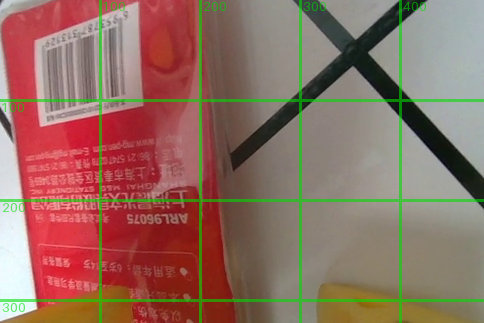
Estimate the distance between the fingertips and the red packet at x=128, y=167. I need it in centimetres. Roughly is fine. I'd put it at 4 cm.
